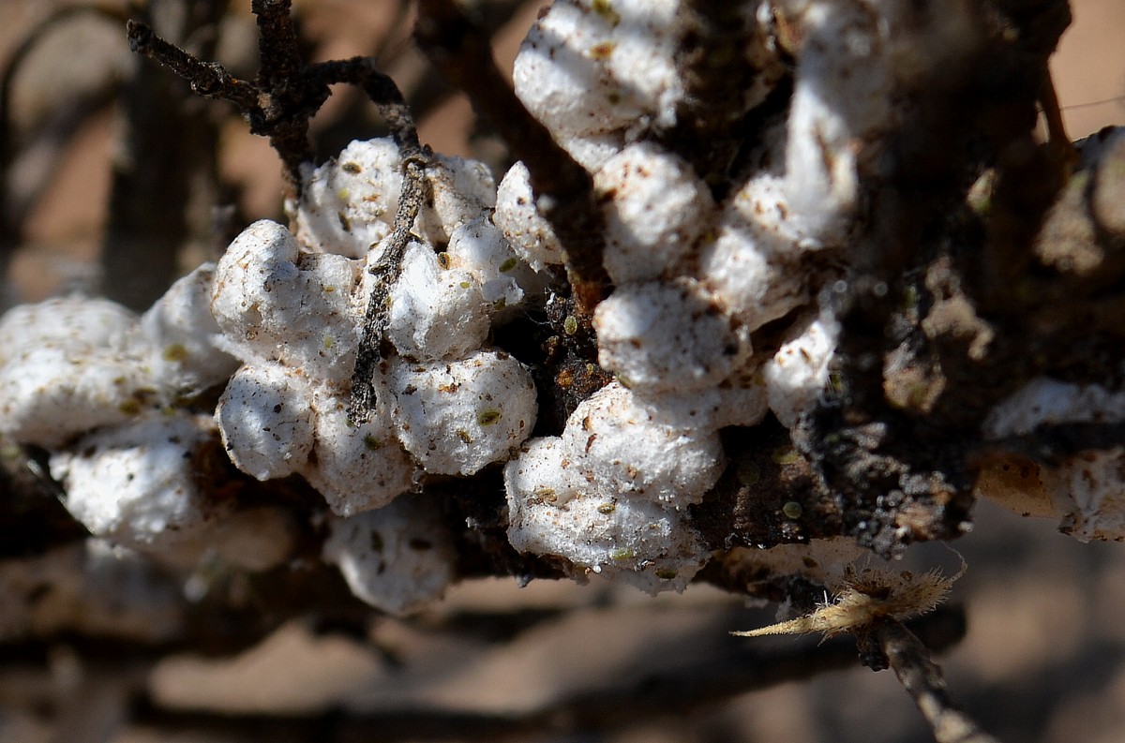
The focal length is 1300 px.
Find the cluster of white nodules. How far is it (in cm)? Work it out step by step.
Location: (326, 321)
Endpoints: (333, 507), (394, 146)
Size in pixels = sqrt((394 - 333)^2 + (507 - 146)^2) = 366 px
Physical size ≈ 1.3 cm
Depth = focal length * physical size / size in pixels = 1300 * 1.3 / 366 = 4.6 cm
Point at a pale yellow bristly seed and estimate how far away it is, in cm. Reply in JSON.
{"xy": [867, 602], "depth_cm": 4.5}
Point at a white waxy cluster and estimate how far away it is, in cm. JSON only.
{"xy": [617, 490], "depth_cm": 4.4}
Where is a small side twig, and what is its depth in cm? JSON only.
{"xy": [382, 290], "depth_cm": 4.6}
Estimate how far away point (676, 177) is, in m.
0.039
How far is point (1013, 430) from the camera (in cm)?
3.9
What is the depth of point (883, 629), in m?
0.045
